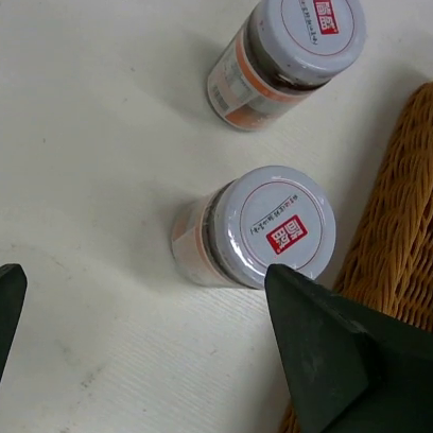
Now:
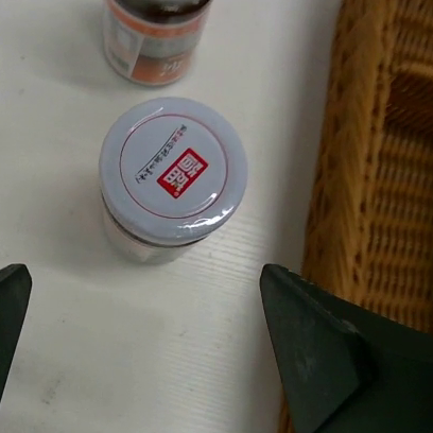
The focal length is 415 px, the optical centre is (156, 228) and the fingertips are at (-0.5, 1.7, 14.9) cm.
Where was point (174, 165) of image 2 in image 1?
[282, 226]
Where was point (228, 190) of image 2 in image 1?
[317, 258]
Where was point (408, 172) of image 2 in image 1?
[431, 265]
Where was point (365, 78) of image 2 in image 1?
[425, 181]
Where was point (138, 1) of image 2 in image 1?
[270, 69]
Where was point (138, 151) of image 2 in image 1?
[257, 207]
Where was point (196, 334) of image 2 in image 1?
[224, 356]
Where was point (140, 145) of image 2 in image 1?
[260, 203]
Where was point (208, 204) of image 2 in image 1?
[299, 266]
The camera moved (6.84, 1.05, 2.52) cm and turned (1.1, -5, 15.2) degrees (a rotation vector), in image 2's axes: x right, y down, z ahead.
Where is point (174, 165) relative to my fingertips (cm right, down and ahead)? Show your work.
In image 1: (282, 226)
Lens distortion: small
With the camera's turn undone = (282, 226) rotated by (-1.1, 5, -15.2) degrees = (318, 195)
Disparity in x = 318 − 174 = 144 px
Pixels from centre = 318 − 156 = 162 px
Depth = (focal length × move right − pixels from centre × move ahead) ÷ disparity = (415 × 6.84 − 162 × 2.52) ÷ 144 = (2838.6 − 408.24) ÷ 144 = 2430.36 ÷ 144 = 16.9 cm
Right of the camera = (x − centre x) × depth ÷ focal length = (174 − 156) × 16.9 ÷ 415 = 0.7 cm
Down from the camera = (y − centre y) × depth ÷ focal length = (165 − 228) × 16.9 ÷ 415 = -2.6 cm
From the fingertips = (right, down, depth) − fingertips = (0.7, -2.6, 16.9) − (-0.5, 1.7, 14.9) = (1.2, -4.3, 2.0) cm
Between the fingers? no
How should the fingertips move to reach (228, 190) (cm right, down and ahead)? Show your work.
In image 1: (317, 258)
Lens distortion: small
With the camera's turn undone = (317, 258) rotated by (-1.1, 5, -15.2) degrees = (363, 217)
Disparity in x = 363 − 228 = 135 px
Pixels from centre = 363 − 156 = 207 px
Depth = (focal length × move right − pixels from centre × move ahead) ÷ disparity = (415 × 6.84 − 207 × 2.52) ÷ 135 = (2838.6 − 521.64) ÷ 135 = 2316.96 ÷ 135 = 17.2 cm
Right of the camera = (x − centre x) × depth ÷ focal length = (228 − 156) × 17.2 ÷ 415 = 3.0 cm
Down from the camera = (y − centre y) × depth ÷ focal length = (190 − 228) × 17.2 ÷ 415 = -1.6 cm
From the fingertips = (right, down, depth) − fingertips = (3.0, -1.6, 17.2) − (-0.5, 1.7, 14.9) = (3.5, -3.3, 2.3) cm
Between the fingers? no
